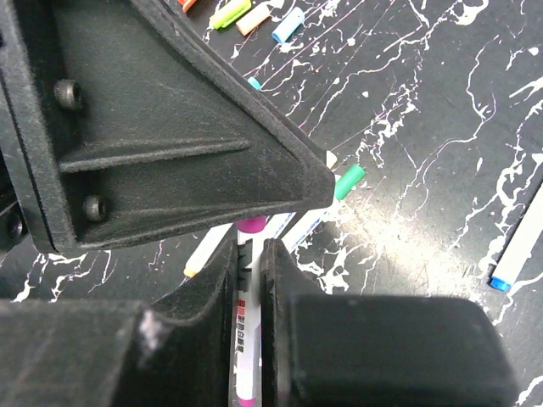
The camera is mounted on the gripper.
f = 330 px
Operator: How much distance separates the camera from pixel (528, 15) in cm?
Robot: ~25.3 cm
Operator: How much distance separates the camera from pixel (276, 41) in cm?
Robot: ~29.4 cm
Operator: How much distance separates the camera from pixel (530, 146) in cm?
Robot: ~24.2 cm
